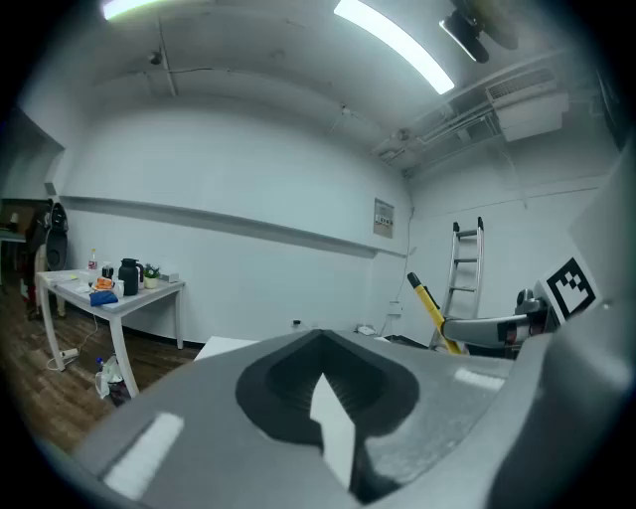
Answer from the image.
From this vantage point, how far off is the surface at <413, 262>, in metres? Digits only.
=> 2.13
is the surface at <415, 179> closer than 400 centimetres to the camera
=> yes
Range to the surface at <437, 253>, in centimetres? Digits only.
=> 181
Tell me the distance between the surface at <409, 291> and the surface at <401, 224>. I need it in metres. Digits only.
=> 1.09
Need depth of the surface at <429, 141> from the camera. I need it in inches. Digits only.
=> 61
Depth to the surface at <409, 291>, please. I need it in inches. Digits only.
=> 83
